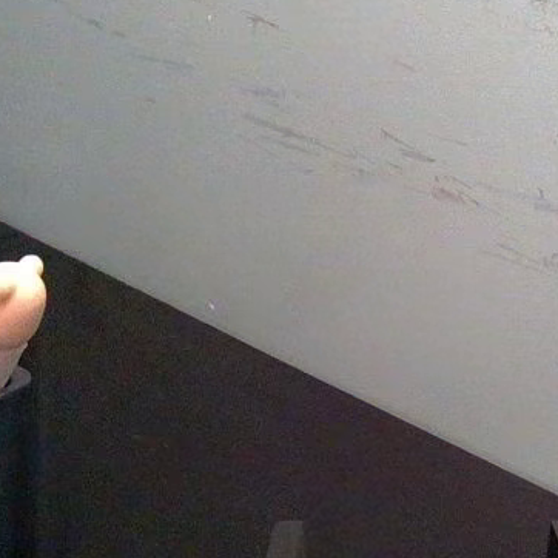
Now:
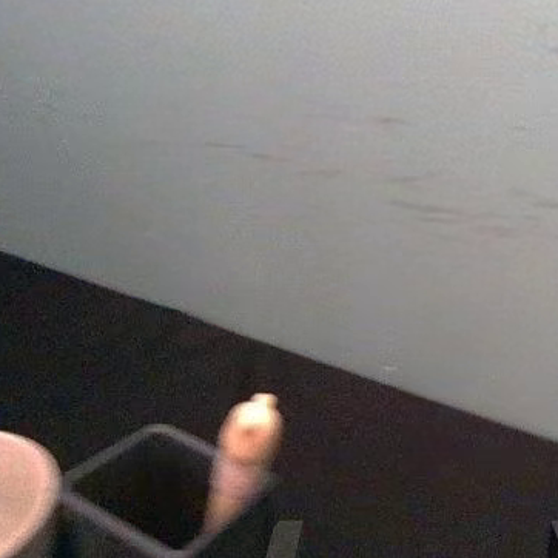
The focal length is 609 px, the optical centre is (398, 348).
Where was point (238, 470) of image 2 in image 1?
out of view
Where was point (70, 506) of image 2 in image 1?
out of view
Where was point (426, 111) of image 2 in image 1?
[301, 20]
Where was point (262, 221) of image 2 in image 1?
[83, 104]
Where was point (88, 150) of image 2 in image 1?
out of view
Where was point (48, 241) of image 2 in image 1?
out of view
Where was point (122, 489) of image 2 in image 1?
out of view
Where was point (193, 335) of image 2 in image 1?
out of view
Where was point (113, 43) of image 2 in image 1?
out of view
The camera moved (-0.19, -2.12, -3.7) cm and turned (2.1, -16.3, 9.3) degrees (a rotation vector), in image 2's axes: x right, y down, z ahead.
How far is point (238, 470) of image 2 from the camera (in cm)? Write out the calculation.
Same point in image 1: out of view, so can't triangulate
Depth ~ 20.6 cm
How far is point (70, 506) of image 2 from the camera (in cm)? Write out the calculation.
Same point in image 1: out of view, so can't triangulate
Depth ~ 20.6 cm
